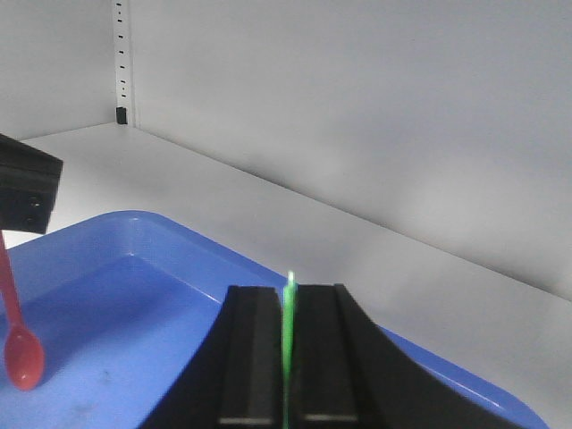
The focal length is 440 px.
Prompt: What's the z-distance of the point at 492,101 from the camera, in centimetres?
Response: About 36.8 cm.

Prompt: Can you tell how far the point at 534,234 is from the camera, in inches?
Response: About 15.0 in.

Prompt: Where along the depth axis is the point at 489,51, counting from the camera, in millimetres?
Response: About 359 mm.

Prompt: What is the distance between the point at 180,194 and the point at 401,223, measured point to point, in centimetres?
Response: About 23.2 cm.

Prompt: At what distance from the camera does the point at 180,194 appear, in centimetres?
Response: About 46.9 cm.

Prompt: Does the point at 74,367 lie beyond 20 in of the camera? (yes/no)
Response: No.

